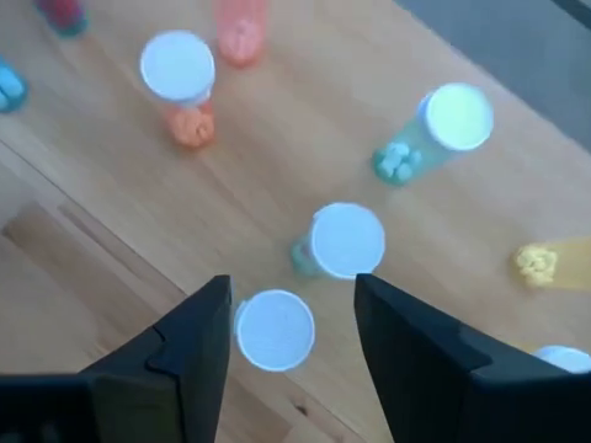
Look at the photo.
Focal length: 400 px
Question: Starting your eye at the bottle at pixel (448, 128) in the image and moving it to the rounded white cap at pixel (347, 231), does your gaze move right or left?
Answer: left

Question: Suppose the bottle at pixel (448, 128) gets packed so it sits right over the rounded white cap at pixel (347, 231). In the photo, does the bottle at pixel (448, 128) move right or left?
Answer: left

